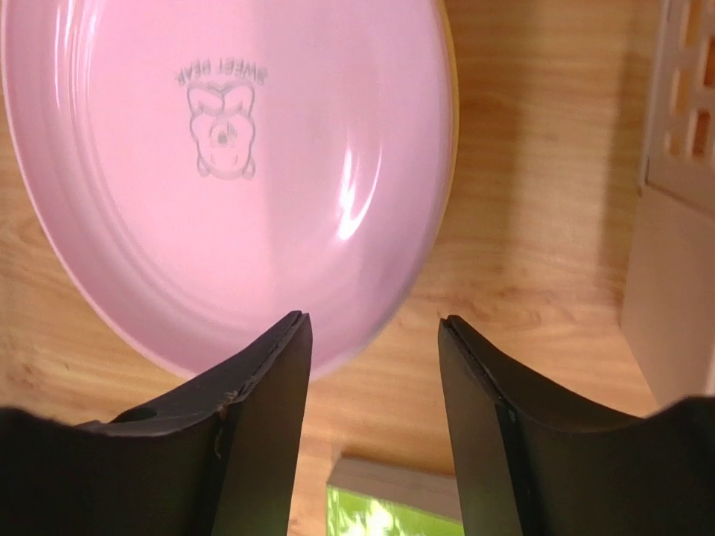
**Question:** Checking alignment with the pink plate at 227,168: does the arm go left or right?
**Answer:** Left.

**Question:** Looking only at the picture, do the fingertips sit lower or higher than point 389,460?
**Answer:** Higher.

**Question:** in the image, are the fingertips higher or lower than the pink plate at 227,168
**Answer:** Lower.

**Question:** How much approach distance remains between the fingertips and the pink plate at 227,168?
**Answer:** 76 mm.

